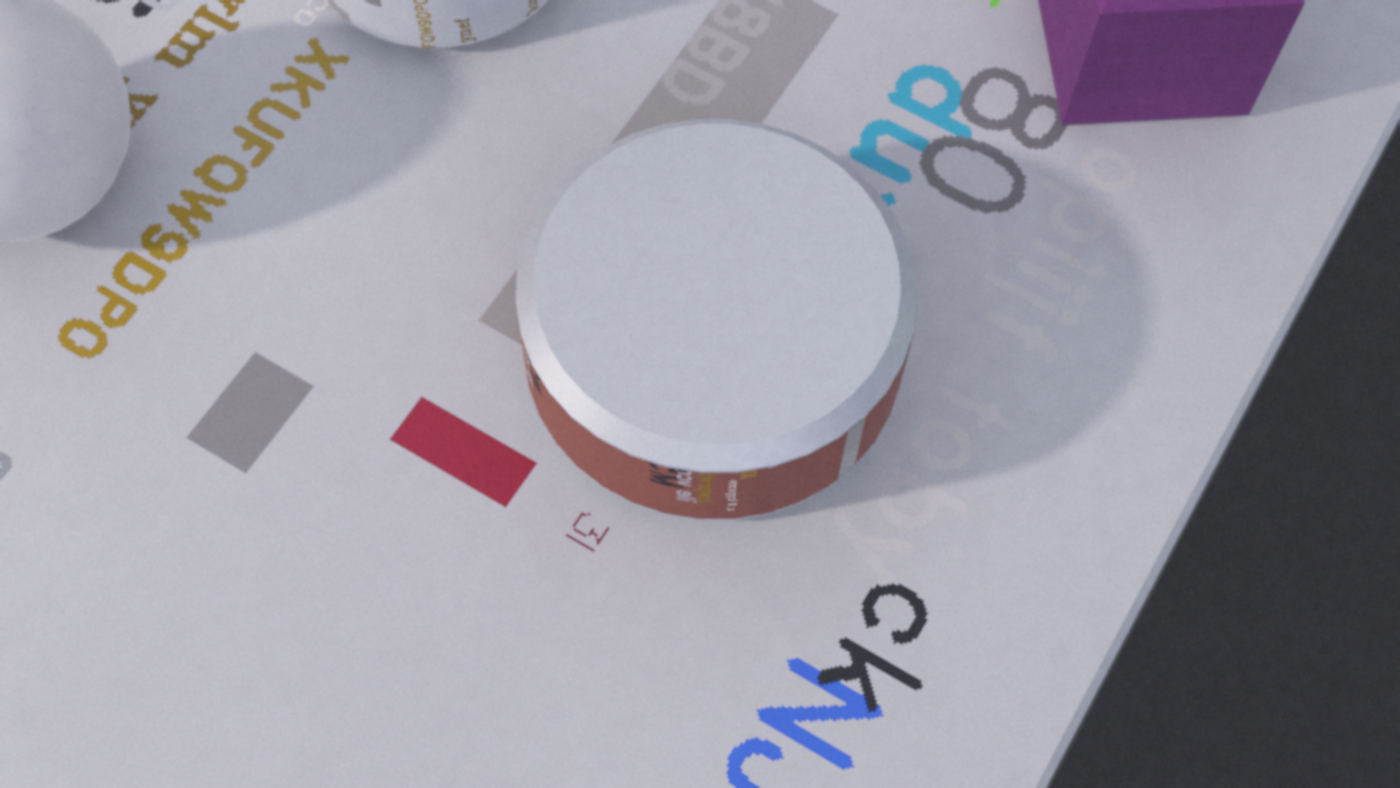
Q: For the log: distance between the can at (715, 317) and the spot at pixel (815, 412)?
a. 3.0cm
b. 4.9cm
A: a
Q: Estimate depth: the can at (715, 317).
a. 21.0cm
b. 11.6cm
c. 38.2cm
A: c
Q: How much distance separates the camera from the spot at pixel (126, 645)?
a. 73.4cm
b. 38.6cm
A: b
